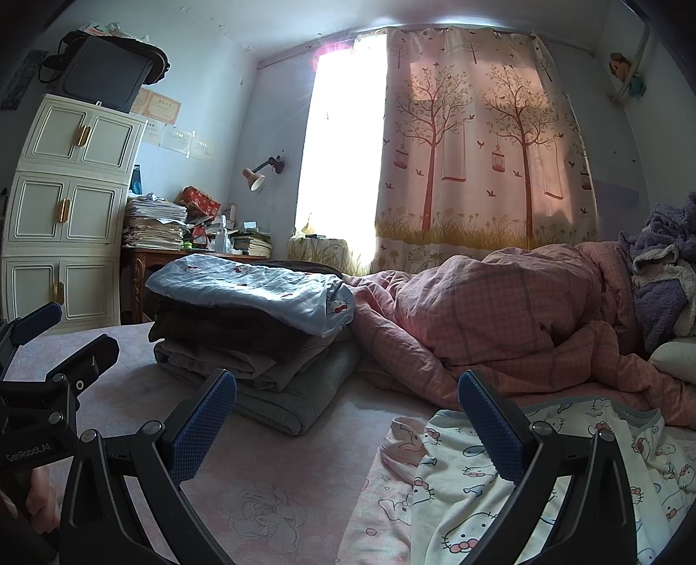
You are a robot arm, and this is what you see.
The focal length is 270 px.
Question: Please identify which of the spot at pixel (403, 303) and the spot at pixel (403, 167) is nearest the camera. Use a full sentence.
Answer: Of the two, the spot at pixel (403, 303) and the spot at pixel (403, 167), the one nearest the camera is the spot at pixel (403, 303).

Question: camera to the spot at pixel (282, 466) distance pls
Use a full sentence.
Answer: The scene depth at the spot at pixel (282, 466) is 8.2 inches.

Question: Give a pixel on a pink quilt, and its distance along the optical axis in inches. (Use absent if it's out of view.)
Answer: (500, 313), 13.1 inches

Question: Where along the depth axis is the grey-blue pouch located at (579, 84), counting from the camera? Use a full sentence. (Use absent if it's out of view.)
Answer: absent

